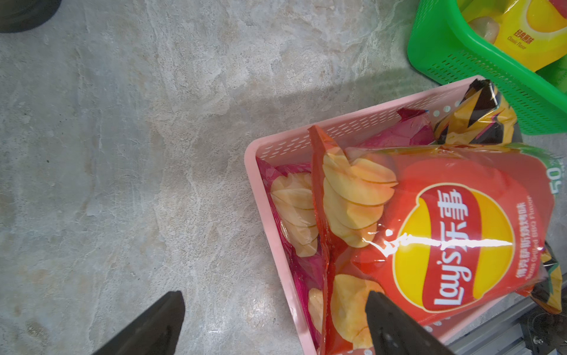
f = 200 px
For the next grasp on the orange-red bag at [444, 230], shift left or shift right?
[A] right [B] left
A
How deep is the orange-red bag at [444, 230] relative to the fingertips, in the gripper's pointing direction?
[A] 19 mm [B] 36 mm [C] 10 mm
B
